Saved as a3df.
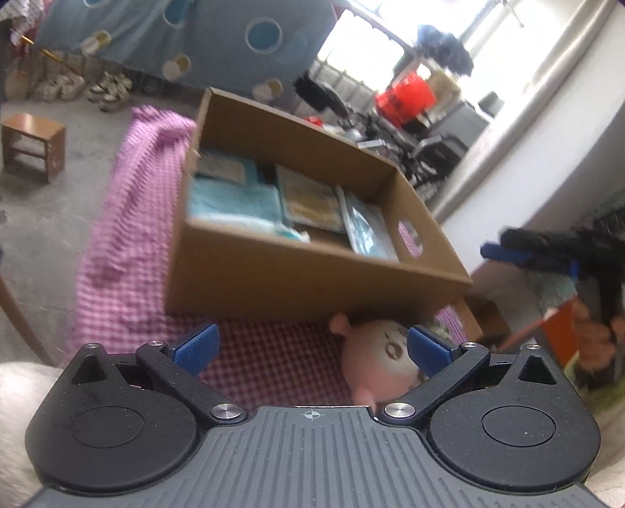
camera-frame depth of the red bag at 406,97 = 1285 mm
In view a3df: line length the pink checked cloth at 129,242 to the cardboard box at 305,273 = 189 mm
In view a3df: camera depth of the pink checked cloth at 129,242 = 262 mm
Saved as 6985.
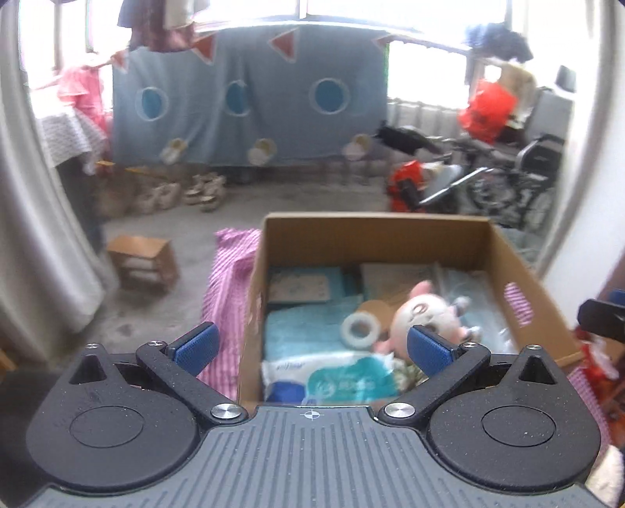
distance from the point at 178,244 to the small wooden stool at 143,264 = 302 mm
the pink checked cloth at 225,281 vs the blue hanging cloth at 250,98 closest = the pink checked cloth
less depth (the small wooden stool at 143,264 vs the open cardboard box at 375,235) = the open cardboard box
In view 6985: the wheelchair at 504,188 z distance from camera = 1049 mm
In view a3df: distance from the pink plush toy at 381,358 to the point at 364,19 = 1859 mm
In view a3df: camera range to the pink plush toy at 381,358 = 263 mm
